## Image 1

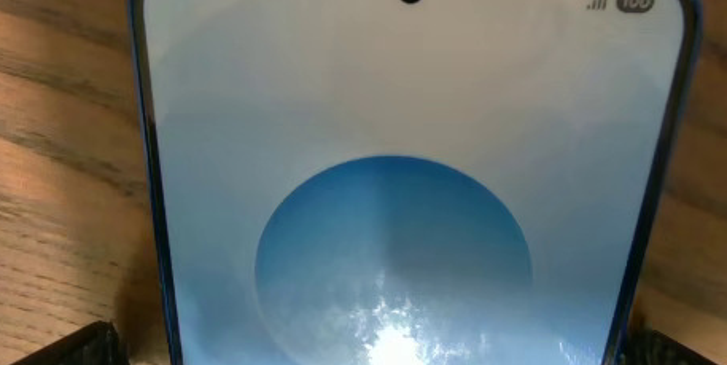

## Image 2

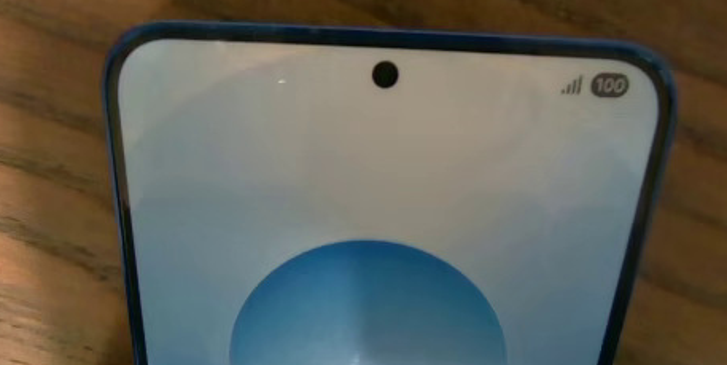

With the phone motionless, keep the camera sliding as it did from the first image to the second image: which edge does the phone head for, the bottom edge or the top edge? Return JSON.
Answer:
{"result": "the bottom edge"}
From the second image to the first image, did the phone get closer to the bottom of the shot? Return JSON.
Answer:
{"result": "no"}
